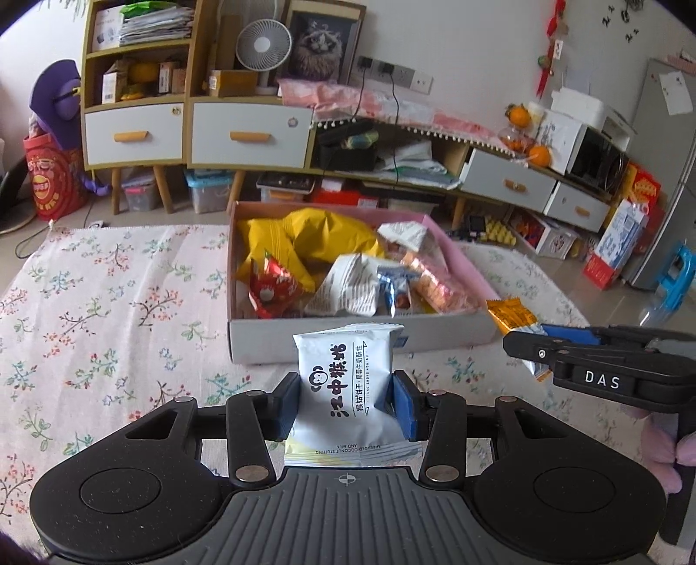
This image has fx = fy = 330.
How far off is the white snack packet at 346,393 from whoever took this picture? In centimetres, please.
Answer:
about 13.3 cm
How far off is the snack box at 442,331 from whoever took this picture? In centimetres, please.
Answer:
about 27.3 cm
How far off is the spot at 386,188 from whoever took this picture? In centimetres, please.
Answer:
about 108.7 cm
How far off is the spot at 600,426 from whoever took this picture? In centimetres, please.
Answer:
about 25.0 cm
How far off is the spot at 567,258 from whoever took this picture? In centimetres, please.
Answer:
about 143.8 cm
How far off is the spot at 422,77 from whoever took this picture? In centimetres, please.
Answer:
about 105.8 cm
